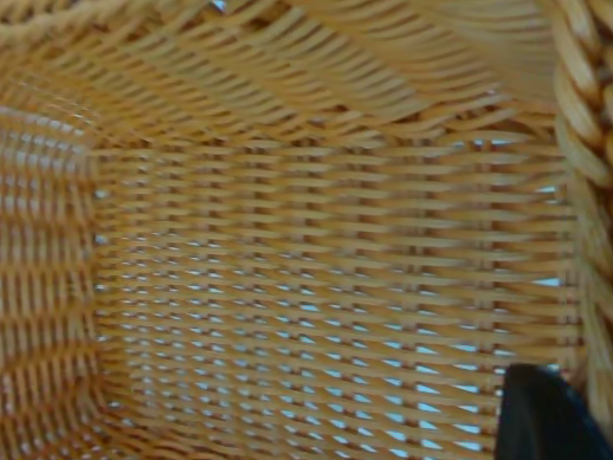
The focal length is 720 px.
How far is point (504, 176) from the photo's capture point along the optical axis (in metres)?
0.218

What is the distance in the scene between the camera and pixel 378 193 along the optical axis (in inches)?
9.44

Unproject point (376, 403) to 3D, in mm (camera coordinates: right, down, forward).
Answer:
(23, 58, 240)

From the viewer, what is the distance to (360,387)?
0.243m

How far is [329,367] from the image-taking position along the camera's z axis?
0.250 m

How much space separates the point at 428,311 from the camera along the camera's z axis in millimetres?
231

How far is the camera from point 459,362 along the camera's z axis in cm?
22.6

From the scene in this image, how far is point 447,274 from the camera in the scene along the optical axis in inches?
9.00

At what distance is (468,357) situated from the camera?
224 millimetres

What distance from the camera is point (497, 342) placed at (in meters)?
0.220
